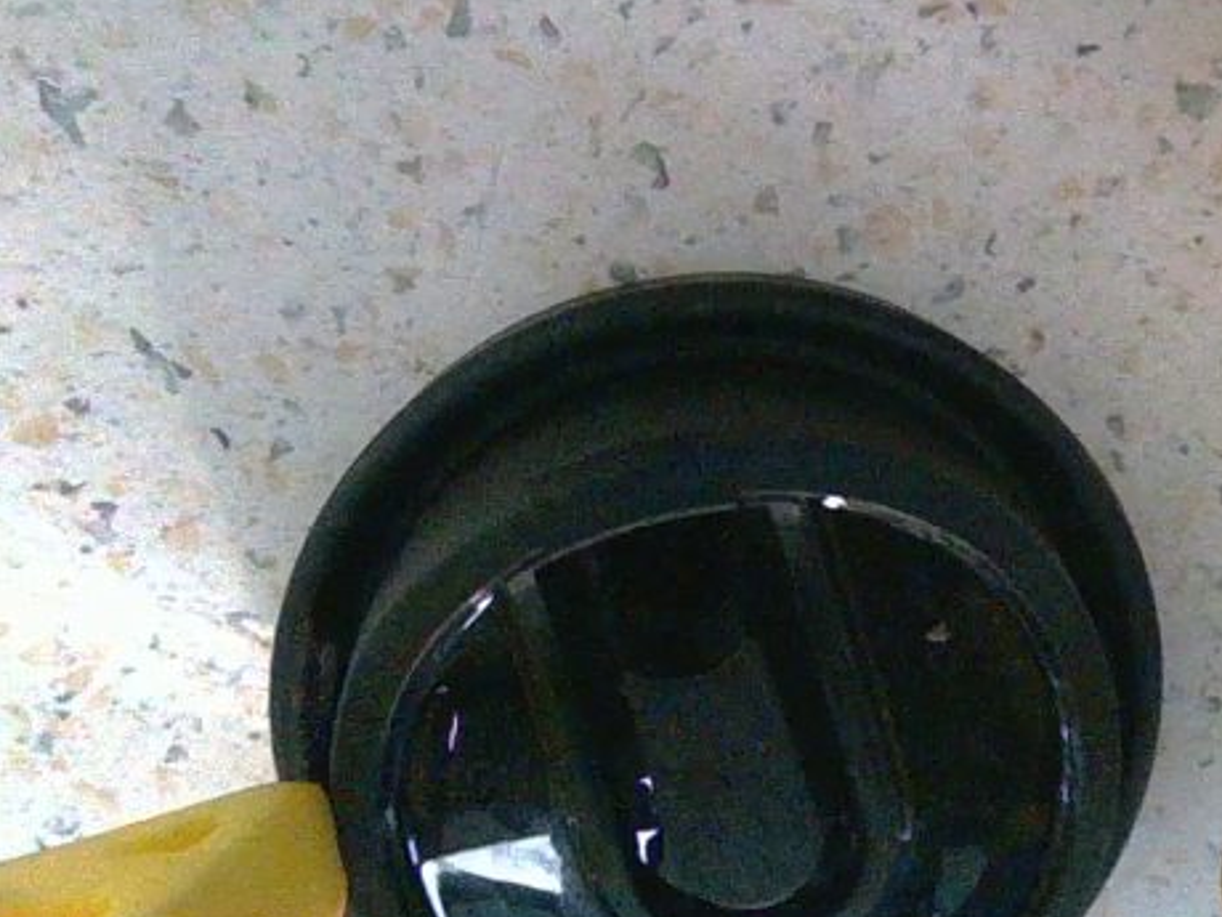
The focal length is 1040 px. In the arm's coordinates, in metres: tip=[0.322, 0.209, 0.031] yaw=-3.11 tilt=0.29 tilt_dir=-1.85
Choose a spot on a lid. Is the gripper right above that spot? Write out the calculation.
Lid: at (723, 668)
Going straight down, the gripper lands at: (780, 833)
Error right in the picture ~ -0.005 m
Error up in the picture ~ 0.016 m
Picture right, in the arm's axes = (cos(yaw), sin(yaw)) = (cos(-3.11), sin(-3.11)) = (-1.000, -0.032)
Picture up, in the arm's axes = (-sin(yaw), cos(yaw)) = (0.032, -1.000)
Move = error right * picture right + error up * picture up = -0.005 * (-1.000, -0.032) + 0.016 * (0.032, -1.000) = (0.006, -0.016) m
Goal = tip + move = (0.322, 0.209) + (0.006, -0.016) = (0.328, 0.193) m
Length of the move = sqrt(0.006**2 + (-0.016)**2) = 0.017 m
Lined up (within 0.02 m)? 0.017 < 0.02, so yes
